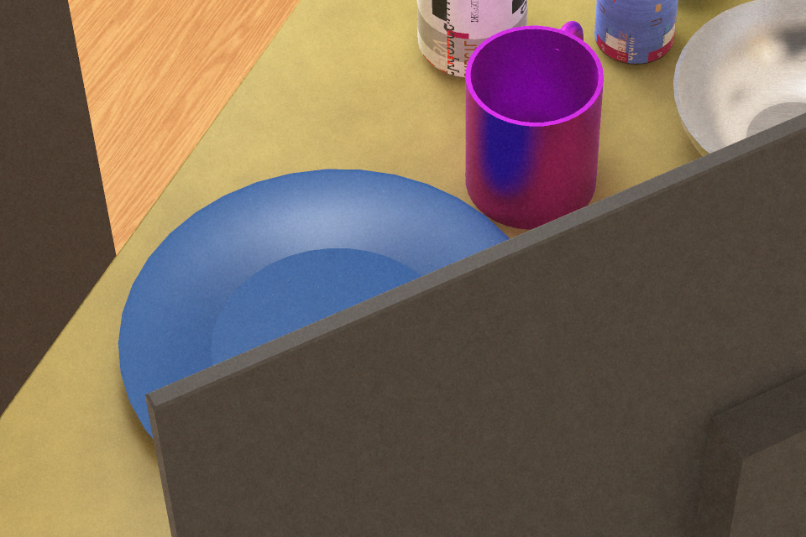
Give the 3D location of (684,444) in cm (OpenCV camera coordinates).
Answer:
(12.4, 7.7, 100.5)

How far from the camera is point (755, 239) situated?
90.9cm

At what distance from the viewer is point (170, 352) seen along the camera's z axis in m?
1.358

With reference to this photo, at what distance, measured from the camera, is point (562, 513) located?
996mm

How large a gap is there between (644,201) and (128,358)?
565 millimetres

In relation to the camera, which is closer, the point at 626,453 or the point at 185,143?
the point at 626,453

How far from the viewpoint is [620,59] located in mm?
1505

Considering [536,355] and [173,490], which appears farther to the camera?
[536,355]

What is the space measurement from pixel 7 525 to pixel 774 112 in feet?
1.823

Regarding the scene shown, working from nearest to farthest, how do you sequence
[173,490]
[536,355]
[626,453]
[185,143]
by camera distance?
[173,490], [536,355], [626,453], [185,143]

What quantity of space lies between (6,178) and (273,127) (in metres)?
0.577

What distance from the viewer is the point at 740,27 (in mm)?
1477

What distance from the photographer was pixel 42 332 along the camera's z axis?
2.172 meters

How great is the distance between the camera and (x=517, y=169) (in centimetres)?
138.2

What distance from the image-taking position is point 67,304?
220.2cm

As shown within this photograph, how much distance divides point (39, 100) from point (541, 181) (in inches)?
29.16

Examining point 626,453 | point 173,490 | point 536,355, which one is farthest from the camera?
point 626,453

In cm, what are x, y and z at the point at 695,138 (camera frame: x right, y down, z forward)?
(17.9, -8.0, 140.1)

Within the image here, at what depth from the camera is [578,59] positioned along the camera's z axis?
4.602 ft

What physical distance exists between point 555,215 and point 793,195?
523 mm

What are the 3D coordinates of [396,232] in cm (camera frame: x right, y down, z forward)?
(-0.4, -2.2, 141.4)

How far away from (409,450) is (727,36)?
2.144 ft
